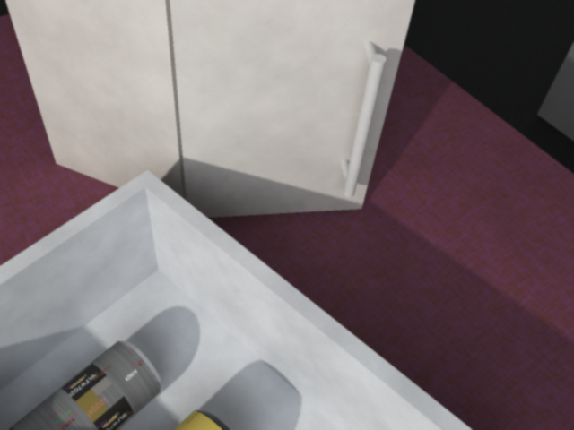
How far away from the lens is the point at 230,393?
0.519 metres

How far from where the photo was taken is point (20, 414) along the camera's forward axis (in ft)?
1.626

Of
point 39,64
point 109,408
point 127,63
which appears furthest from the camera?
point 39,64

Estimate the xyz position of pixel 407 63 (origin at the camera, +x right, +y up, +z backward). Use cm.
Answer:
(15.9, 20.0, -82.4)

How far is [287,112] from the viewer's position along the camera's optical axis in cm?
53.7

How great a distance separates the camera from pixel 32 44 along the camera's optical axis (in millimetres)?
545

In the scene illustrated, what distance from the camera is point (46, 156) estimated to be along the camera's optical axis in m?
0.675

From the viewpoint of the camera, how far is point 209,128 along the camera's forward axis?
540 millimetres

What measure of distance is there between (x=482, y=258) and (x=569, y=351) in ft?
0.383

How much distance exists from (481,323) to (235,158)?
27.4 cm

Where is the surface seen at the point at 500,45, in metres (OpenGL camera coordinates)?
(0.711, 0.565, -2.083)

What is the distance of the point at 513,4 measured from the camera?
2.245 metres

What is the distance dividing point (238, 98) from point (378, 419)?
27.4 centimetres

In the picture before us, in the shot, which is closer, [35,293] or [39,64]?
[35,293]

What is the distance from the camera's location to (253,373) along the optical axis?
0.532m

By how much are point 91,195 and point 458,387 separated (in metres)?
0.402

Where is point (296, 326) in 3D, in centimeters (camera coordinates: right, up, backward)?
(0.7, -8.1, -45.3)

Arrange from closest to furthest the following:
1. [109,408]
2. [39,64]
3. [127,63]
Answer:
[109,408], [127,63], [39,64]

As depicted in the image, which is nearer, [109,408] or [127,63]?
[109,408]

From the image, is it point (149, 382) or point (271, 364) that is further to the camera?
point (271, 364)

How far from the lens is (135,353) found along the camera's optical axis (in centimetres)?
47.8

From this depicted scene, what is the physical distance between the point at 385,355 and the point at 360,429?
3.64 inches

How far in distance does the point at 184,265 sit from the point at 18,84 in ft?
1.206
